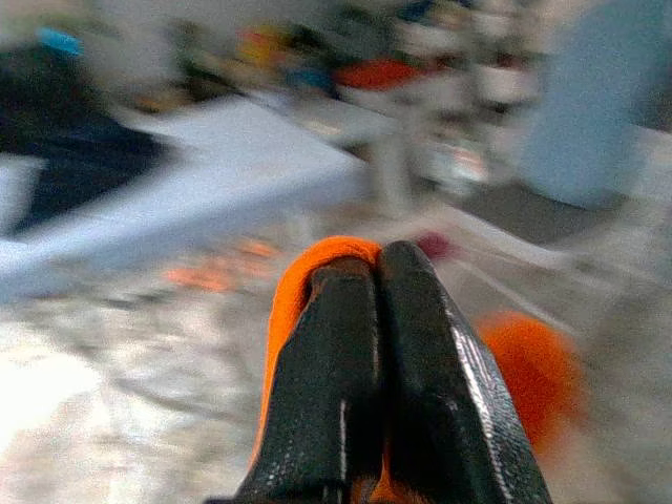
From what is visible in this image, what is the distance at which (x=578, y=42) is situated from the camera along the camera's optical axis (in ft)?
3.100

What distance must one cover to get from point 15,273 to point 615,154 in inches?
42.22

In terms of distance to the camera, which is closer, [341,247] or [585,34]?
[341,247]

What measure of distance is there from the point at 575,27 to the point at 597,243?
0.489 metres

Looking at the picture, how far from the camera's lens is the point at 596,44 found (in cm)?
90.9

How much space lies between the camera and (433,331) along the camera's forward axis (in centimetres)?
6.4

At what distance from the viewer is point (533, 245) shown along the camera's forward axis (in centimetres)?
89.3

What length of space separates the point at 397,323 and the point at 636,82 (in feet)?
3.466

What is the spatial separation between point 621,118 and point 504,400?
1051 mm

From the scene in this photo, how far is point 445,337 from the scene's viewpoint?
6.3cm

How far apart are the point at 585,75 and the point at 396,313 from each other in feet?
3.583

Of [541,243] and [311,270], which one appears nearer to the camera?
[311,270]

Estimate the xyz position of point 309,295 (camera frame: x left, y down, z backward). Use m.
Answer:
(0.005, 0.010, -0.086)

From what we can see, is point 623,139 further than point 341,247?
Yes

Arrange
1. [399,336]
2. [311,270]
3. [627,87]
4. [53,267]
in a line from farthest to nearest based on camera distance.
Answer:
[627,87] → [53,267] → [311,270] → [399,336]

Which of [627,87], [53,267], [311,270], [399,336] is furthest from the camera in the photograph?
[627,87]

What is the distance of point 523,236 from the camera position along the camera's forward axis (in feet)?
3.031

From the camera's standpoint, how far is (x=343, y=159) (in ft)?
2.056

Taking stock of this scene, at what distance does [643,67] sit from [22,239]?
111.9 cm

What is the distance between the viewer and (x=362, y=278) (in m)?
0.079

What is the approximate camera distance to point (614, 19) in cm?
88.3

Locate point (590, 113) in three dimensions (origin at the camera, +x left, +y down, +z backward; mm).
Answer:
(-558, -291, -926)

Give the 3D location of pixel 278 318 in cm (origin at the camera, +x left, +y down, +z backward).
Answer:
(1.2, 1.5, -9.0)
